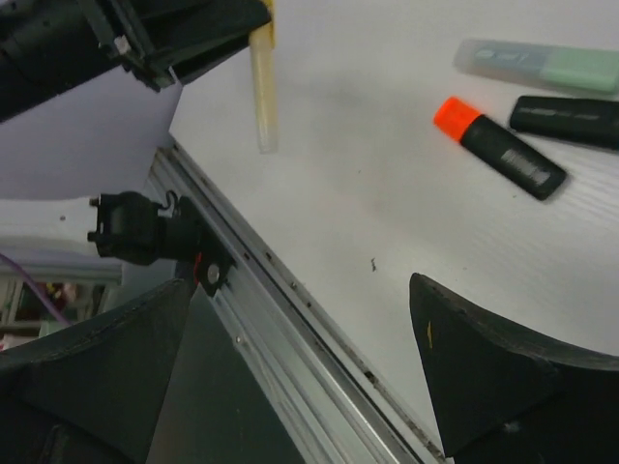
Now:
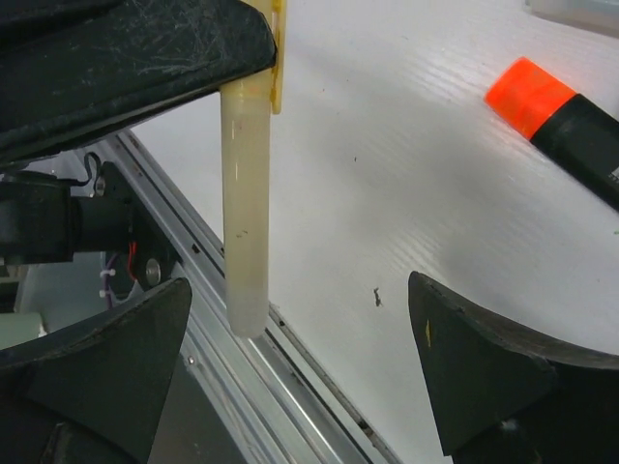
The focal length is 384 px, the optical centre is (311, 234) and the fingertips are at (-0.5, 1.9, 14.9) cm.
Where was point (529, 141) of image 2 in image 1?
[460, 144]
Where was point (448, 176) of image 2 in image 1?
[416, 173]
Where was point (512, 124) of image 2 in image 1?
[449, 134]
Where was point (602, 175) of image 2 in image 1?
[498, 159]
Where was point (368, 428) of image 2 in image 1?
[373, 376]
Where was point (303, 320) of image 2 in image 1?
[324, 299]
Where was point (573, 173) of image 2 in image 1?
[488, 162]
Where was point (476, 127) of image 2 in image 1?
[431, 140]
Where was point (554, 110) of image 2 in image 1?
[469, 123]
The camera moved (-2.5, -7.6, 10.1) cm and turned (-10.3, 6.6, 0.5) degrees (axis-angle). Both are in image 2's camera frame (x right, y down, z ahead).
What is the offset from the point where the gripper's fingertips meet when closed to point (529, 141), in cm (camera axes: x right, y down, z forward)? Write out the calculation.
In image 1: (460, 144)
Lens distortion: small
Without the rotation = (460, 144) rotated by (10.3, -6.6, -0.5) degrees = (417, 71)
Disparity in x = 417 - 529 = -112 px
Pixels from centre = 417 - 311 = 106 px
Depth = (focal length × move right - pixels from centre × move ahead) / disparity = (384 × (-2.5) - 106 × 10.1) / (-112) = (-960 - 1070.6) / (-112) = -2030.6 / (-112) = 18.1 cm
Right of the camera = (x - centre x) × depth / focal length = (529 - 311) × 18.1 / 384 = 10.3 cm
Down from the camera = (y - centre y) × depth / focal length = (141 - 234) × 18.1 / 384 = -4.4 cm
From the fingertips = (right, down, depth) - fingertips = (10.3, -4.4, 18.1) - (-0.5, 1.9, 14.9) = (10.8, -6.3, 3.2) cm
Is that point where the fingertips would close? no
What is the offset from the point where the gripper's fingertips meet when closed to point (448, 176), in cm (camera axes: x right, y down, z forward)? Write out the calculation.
In image 1: (416, 173)
Lens distortion: small
Without the rotation = (416, 173) rotated by (10.3, -6.6, -0.5) degrees = (372, 101)
Disparity in x = 372 - 448 = -76 px
Pixels from centre = 372 - 311 = 61 px
Depth = (focal length × move right - pixels from centre × move ahead) / disparity = (384 × (-2.5) - 61 × 10.1) / (-76) = (-960 - 616.1) / (-76) = -1576.1 / (-76) = 20.7 cm
Right of the camera = (x - centre x) × depth / focal length = (448 - 311) × 20.7 / 384 = 7.4 cm
Down from the camera = (y - centre y) × depth / focal length = (176 - 234) × 20.7 / 384 = -3.1 cm
From the fingertips = (right, down, depth) - fingertips = (7.4, -3.1, 20.7) - (-0.5, 1.9, 14.9) = (7.9, -5.0, 5.8) cm
Is that point where the fingertips would close? no
